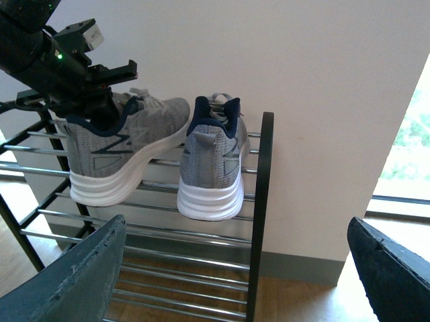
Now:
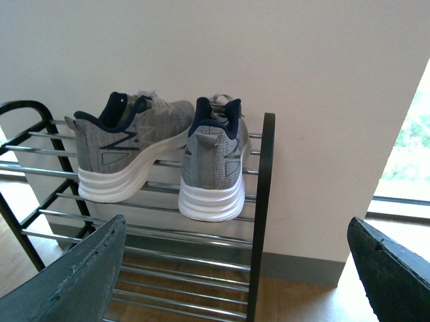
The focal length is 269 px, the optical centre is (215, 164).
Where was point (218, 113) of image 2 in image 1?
[217, 112]
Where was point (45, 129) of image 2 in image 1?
[44, 129]
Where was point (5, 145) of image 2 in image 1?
[4, 145]
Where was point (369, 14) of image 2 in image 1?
[368, 12]
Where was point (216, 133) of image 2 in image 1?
[215, 132]
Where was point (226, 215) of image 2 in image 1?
[225, 214]
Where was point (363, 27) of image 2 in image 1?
[362, 26]
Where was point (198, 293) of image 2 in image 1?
[198, 293]
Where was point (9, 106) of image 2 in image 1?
[8, 106]
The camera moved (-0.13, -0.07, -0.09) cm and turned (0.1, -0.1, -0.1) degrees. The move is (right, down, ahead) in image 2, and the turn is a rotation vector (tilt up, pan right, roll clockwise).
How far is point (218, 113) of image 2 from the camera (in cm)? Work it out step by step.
In image 1: (217, 112)
Lens distortion: small
With the camera's turn undone = (217, 112) rotated by (-0.1, 0.1, 0.1) degrees = (218, 112)
Parallax in y = 112 - 113 = -1 px, too small to triangulate
Depth ≈ 36.3 cm
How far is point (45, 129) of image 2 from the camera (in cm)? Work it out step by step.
In image 1: (44, 129)
Lens distortion: small
With the camera's turn undone = (44, 129) rotated by (-0.1, 0.1, 0.1) degrees = (45, 129)
Parallax in x = 45 - 45 = 0 px, too small to triangulate
Depth ≈ 59.0 cm
